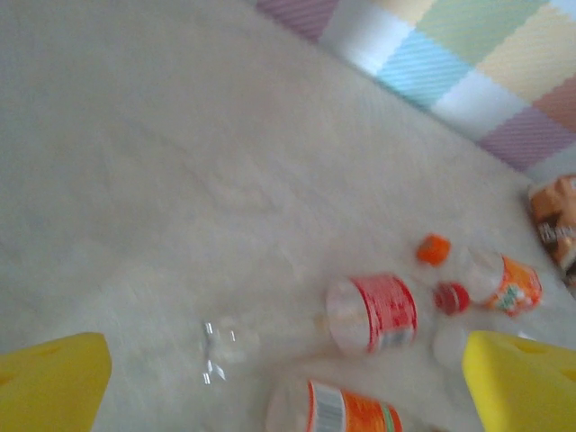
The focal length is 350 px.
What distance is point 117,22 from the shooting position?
13.73 inches

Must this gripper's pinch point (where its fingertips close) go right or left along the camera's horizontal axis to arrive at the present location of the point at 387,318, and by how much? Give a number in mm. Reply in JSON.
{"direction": "right", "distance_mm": 77}

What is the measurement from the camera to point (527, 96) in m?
0.420

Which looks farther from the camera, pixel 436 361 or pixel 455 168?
pixel 455 168

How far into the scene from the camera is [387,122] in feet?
1.439

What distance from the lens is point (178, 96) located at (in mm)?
342

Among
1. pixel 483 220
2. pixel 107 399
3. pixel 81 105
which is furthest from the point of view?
pixel 483 220

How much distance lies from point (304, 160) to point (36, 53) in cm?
26.0

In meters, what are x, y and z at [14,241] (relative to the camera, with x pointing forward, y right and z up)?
(0.247, -0.190, -0.017)

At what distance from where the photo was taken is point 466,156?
471mm

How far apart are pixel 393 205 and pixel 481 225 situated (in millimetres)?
130

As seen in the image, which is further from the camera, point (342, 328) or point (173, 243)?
point (173, 243)

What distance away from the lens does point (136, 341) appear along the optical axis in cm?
25.2

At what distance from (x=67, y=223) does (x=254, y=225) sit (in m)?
0.147

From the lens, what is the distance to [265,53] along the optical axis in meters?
0.407

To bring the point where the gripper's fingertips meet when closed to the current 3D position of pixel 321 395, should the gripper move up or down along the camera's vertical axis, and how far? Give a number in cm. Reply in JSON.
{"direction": "down", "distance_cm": 8.0}

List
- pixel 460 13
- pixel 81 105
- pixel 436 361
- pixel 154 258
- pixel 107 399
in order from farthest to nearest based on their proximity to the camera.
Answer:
pixel 460 13, pixel 436 361, pixel 81 105, pixel 154 258, pixel 107 399

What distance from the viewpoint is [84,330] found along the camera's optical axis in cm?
24.3

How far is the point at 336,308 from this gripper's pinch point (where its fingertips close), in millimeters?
187

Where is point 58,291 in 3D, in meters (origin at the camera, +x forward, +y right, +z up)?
(0.246, -0.157, -0.052)

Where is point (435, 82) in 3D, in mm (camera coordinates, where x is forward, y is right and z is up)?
(442, 192, 170)

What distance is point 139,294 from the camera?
264mm

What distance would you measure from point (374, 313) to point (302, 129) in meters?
0.213

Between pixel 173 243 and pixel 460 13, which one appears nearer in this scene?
pixel 173 243

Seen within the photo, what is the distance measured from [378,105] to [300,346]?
309 mm

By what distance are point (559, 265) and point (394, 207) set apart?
244 mm

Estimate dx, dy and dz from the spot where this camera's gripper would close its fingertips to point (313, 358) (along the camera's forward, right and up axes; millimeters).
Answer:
(200, 25, -82)
